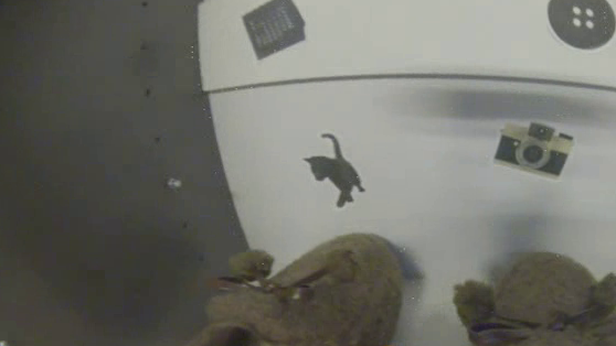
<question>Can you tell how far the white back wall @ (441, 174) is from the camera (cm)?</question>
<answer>I'd say 19.5 centimeters.</answer>
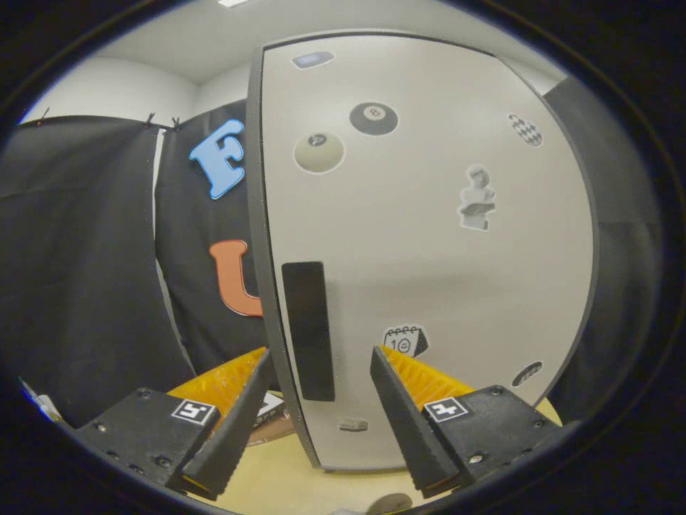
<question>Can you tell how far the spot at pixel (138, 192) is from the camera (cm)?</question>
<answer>I'd say 79.7 centimeters.</answer>
